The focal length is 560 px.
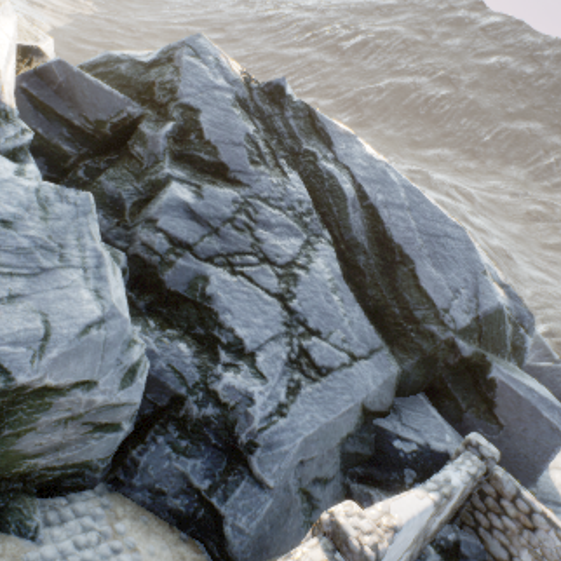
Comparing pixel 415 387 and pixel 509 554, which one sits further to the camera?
pixel 415 387

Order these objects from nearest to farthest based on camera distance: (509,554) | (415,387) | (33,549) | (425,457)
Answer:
(33,549), (509,554), (425,457), (415,387)

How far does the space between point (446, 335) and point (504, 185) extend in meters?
61.9

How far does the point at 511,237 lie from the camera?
178ft

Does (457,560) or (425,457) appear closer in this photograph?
(457,560)

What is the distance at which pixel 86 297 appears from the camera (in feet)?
27.8

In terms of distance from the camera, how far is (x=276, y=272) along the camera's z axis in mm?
11910

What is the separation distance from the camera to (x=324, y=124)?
621 inches

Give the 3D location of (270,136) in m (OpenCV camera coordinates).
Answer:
(-0.25, -4.07, 15.20)

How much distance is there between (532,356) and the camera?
22.8 m

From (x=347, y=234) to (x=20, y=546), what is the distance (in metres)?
9.25

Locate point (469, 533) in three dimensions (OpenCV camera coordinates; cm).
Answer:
(381, 494, 1178)

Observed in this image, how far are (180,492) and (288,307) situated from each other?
3756 mm

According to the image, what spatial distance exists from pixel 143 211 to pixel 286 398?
202 inches

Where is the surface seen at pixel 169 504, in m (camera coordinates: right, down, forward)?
(-1.78, 3.59, 10.07)

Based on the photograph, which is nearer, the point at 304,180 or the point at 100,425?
the point at 100,425

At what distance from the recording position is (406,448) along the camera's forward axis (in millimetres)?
12895

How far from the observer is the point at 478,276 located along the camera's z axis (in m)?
15.6

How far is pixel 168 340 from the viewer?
10.6 meters

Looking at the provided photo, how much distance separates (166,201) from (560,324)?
114 ft

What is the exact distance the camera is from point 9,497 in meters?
8.52

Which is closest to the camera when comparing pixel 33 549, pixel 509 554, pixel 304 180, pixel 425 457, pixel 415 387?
pixel 33 549

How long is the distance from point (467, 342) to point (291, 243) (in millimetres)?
5422
